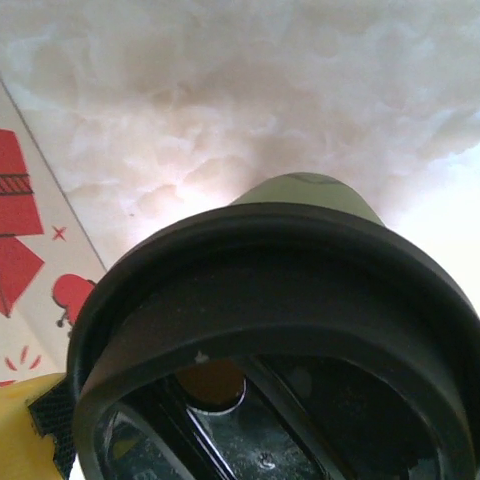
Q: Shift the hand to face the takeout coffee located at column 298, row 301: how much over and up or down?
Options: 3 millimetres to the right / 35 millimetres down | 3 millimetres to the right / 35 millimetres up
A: 3 millimetres to the right / 35 millimetres up
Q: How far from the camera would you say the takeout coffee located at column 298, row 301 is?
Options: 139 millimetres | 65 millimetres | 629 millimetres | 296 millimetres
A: 65 millimetres
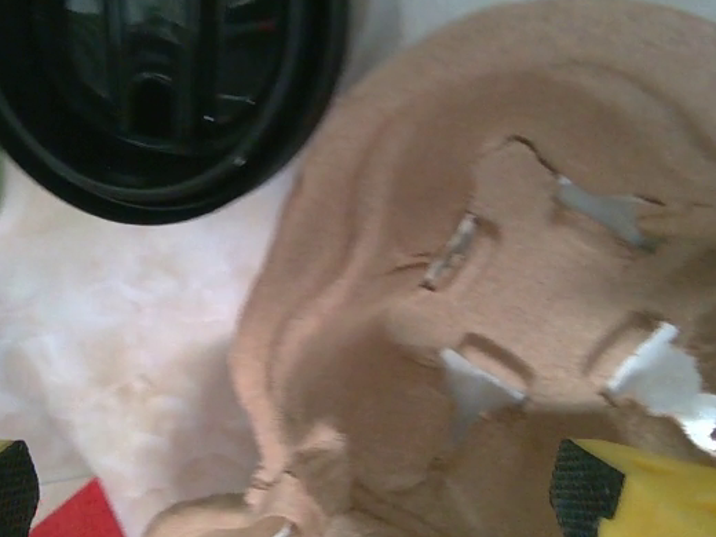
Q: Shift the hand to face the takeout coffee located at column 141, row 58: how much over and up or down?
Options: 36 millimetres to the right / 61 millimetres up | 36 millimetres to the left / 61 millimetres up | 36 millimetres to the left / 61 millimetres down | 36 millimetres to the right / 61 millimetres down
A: 36 millimetres to the left / 61 millimetres up
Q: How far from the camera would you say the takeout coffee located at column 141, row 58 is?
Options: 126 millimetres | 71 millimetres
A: 126 millimetres
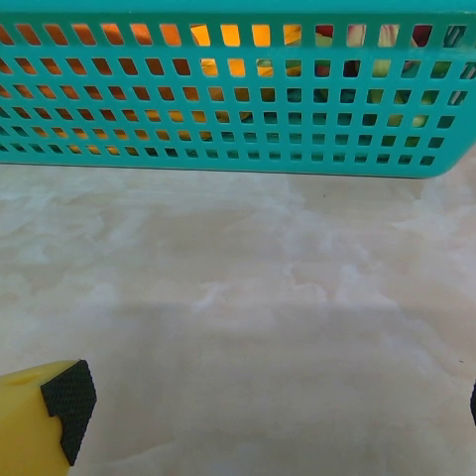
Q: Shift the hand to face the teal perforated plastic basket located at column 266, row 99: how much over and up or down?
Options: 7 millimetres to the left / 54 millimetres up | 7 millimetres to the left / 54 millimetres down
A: 7 millimetres to the left / 54 millimetres up
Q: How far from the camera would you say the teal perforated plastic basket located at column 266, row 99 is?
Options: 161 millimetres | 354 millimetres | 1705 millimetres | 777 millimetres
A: 161 millimetres
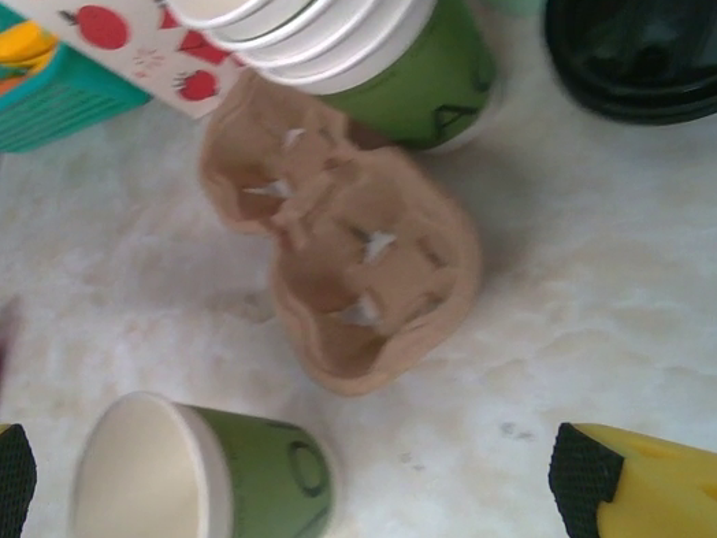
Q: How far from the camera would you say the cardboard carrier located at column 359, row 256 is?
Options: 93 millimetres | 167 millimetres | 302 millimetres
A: 302 millimetres
